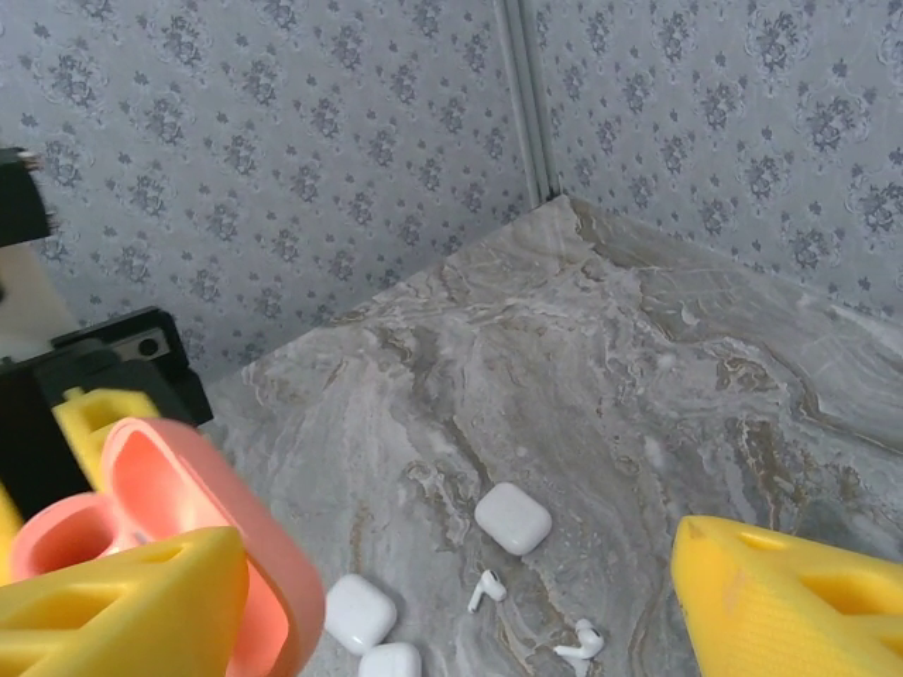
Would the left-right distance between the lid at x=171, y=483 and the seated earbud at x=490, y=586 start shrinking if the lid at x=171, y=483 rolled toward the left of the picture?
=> no
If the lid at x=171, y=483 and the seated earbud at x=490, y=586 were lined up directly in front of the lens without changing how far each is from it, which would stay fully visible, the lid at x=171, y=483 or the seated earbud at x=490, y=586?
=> the lid
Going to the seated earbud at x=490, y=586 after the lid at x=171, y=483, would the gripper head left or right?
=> right
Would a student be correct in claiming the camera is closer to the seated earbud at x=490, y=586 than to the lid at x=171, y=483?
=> no
